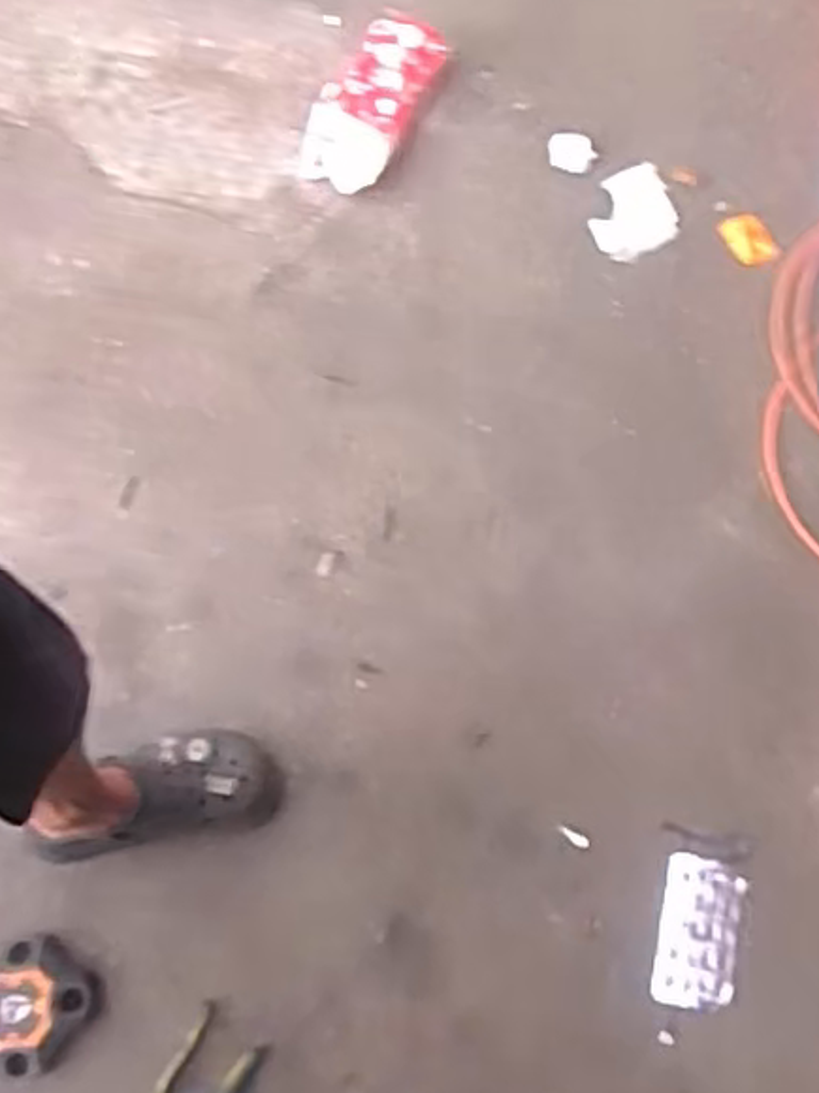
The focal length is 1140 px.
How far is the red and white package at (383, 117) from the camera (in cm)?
152.0
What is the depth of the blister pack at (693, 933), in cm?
116.1
